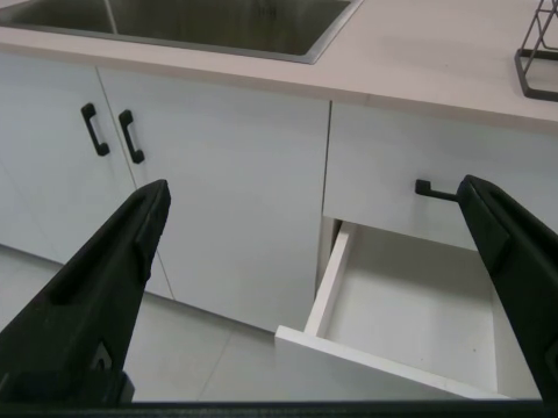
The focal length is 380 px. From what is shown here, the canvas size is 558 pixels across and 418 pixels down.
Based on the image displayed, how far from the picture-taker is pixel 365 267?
76.6cm

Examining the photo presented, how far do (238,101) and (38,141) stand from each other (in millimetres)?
473

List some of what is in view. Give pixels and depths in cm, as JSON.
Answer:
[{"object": "open white drawer", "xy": [419, 314], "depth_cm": 69.3}]

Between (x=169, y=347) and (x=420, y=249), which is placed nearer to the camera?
(x=420, y=249)

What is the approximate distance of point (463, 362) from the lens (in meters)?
0.63

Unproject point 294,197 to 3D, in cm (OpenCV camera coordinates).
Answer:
(2.7, -1.8, 63.4)

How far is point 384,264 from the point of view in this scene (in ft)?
2.53

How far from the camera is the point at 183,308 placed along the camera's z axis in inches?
42.44

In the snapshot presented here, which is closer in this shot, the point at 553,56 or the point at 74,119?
the point at 553,56

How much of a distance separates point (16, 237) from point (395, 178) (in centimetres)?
103.8

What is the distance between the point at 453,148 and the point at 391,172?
0.09 metres

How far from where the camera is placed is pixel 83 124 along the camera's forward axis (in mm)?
699

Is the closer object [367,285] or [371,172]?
[371,172]

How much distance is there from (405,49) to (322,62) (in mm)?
144

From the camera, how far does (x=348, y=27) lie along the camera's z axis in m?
0.69

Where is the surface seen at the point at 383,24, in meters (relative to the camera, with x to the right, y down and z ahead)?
(0.192, -0.338, 0.699)

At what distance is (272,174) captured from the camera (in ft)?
2.03

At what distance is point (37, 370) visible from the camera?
0.213 ft
